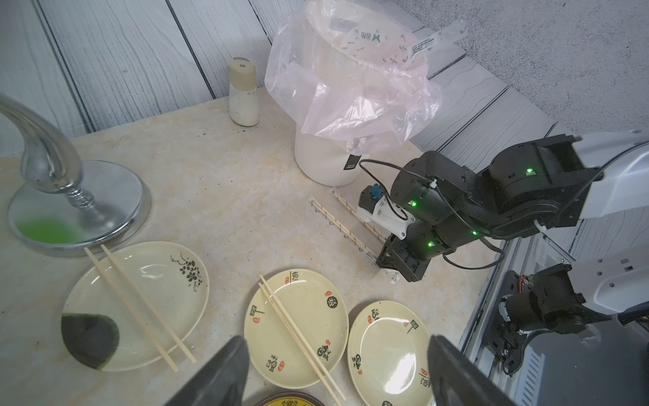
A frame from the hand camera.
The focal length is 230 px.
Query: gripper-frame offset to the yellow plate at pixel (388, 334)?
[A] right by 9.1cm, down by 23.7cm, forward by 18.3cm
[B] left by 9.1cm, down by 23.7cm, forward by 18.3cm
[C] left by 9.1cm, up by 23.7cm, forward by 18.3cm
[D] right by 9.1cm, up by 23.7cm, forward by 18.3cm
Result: A
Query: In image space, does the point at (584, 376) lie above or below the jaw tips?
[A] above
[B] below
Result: B
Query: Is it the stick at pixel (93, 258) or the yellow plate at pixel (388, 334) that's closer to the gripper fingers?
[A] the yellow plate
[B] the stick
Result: A
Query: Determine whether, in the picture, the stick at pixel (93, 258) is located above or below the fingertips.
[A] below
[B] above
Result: B
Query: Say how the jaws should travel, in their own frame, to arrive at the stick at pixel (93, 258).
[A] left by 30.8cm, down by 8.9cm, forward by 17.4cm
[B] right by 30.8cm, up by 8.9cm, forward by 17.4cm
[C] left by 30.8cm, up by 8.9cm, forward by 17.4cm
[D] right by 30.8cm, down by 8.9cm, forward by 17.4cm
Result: A
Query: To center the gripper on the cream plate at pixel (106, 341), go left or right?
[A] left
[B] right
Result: A
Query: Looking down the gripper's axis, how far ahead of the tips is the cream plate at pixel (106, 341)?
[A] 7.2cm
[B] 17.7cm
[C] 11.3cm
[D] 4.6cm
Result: C
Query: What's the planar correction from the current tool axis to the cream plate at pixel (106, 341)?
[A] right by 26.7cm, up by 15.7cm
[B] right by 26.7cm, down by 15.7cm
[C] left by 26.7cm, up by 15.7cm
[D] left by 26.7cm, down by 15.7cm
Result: D
